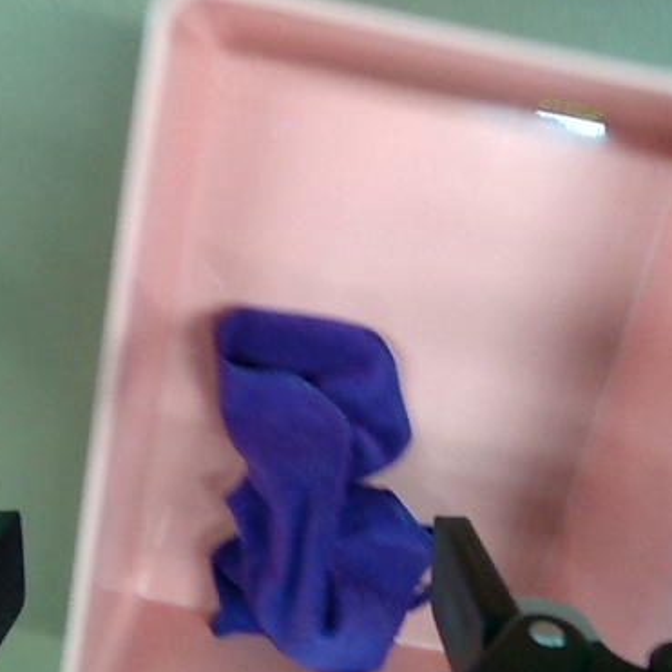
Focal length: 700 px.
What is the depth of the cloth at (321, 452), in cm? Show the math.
Physical span ~ 15.9 cm
Edge pixels: (320, 670), (323, 319)
Span in the image = sqrt((323 - 320)**2 + (670 - 319)**2) = 351 px
Depth = focal length * physical span / span in the image = 700 * 15.9 / 351 = 31.7 cm
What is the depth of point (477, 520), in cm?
37.0
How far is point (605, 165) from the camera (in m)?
0.322
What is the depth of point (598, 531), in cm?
33.8
